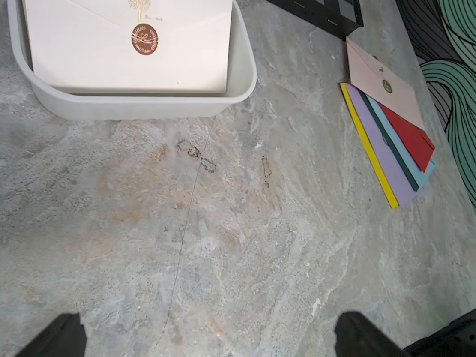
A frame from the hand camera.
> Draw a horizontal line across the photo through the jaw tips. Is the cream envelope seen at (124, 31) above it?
Yes.
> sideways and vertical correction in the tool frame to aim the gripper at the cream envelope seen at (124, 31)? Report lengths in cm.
Go 8.7 centimeters to the left and 6.5 centimeters up.
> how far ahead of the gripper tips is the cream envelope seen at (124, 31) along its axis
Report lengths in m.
Roughly 0.256 meters ahead of the tips.
